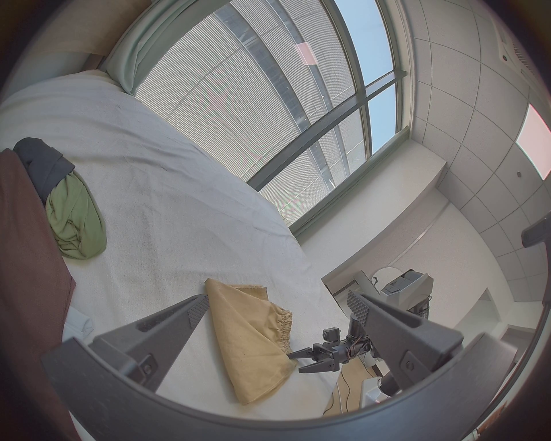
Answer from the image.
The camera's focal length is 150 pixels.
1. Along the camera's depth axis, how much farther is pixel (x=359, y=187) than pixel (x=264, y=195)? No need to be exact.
0.3 m.
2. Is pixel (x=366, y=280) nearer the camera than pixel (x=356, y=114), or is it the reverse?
Pixel (x=356, y=114).
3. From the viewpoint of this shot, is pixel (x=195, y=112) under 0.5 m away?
No.
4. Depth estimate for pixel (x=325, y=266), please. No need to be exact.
2.0 m.
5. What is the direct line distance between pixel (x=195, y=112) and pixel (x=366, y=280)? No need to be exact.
2.7 m.
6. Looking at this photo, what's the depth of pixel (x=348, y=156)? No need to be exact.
1.9 m.
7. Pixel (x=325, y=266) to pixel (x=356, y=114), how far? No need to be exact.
2.0 m.
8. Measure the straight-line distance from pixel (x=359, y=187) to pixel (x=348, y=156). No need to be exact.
0.5 m.
